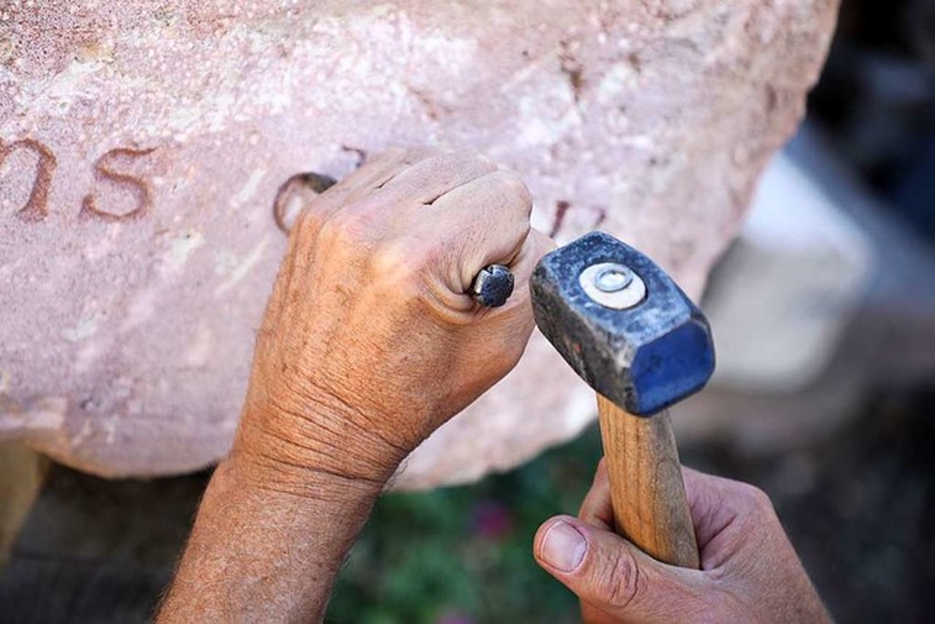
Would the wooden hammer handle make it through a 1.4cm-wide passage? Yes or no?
no
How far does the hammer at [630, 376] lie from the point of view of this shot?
Roughly 70.2cm from the viewpoint.
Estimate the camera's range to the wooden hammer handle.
It's about 78.0cm away.
